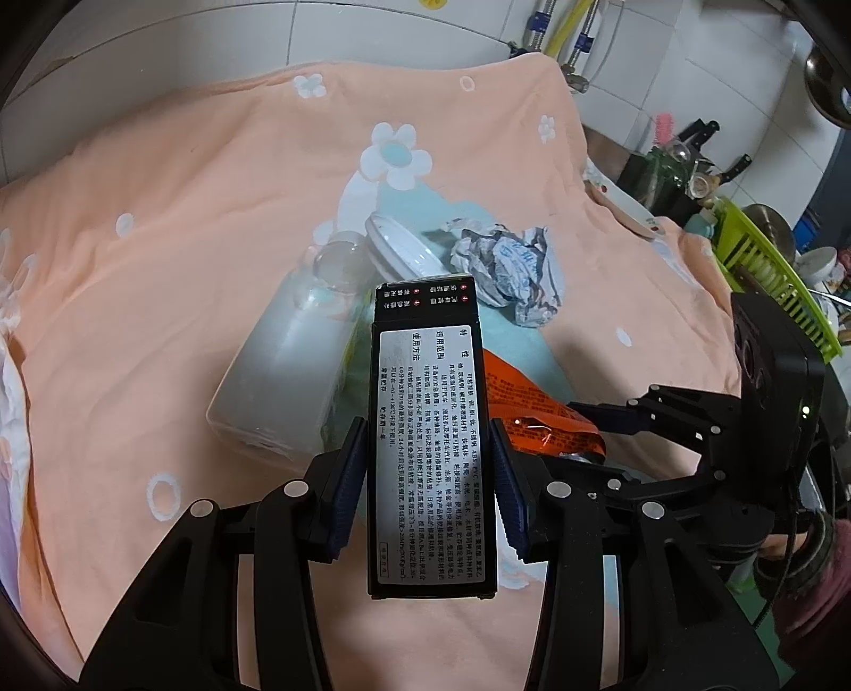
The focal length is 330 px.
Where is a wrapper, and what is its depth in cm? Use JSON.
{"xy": [537, 403], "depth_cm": 17.5}
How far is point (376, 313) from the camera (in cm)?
13.4
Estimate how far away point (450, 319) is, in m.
0.128
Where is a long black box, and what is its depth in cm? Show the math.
Pixel: (430, 425)
Endpoints: (368, 438), (489, 437)
Size in pixels = √((489 - 368)² + (438 - 437)²) = 121 px
Actual size ≈ 4.2 cm
Distance from the camera = focal length · actual size / size in pixels = 330 · 4.2 / 121 = 11.5 cm
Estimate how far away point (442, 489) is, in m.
0.100
